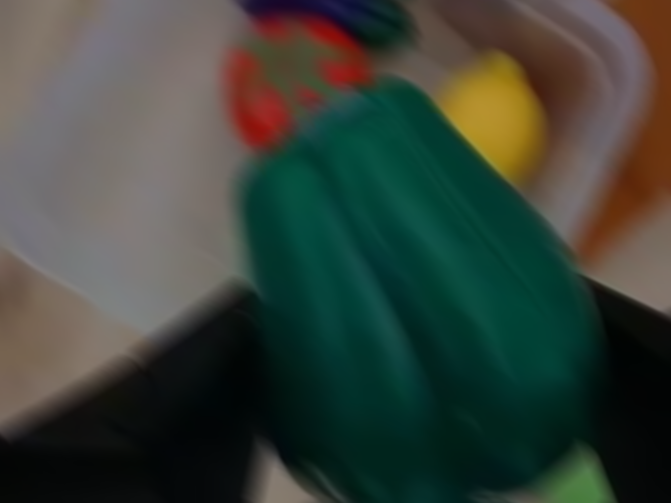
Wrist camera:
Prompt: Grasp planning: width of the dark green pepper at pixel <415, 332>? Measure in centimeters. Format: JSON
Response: {"value_cm": 3.9}

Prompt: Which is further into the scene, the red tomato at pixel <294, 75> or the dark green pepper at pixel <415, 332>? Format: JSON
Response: {"value": "red tomato"}

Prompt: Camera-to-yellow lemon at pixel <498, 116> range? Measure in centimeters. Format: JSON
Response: {"value_cm": 24.1}

